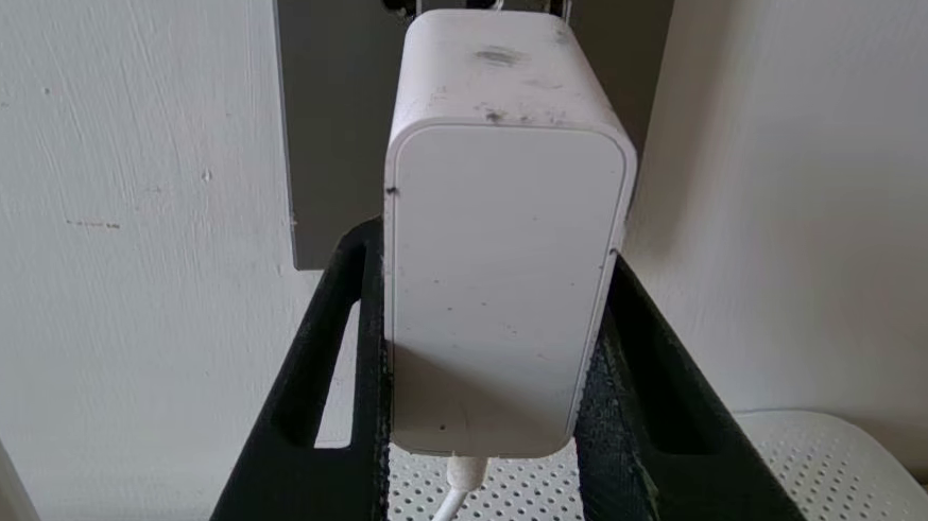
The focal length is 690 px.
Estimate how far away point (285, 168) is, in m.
0.175
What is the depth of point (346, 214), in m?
0.173
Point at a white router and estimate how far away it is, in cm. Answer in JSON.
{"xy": [849, 506], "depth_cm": 21.2}
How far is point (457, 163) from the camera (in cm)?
8.2
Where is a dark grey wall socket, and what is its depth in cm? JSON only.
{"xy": [327, 94], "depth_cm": 15.6}
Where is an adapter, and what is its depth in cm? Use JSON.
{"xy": [503, 200], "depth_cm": 8.5}
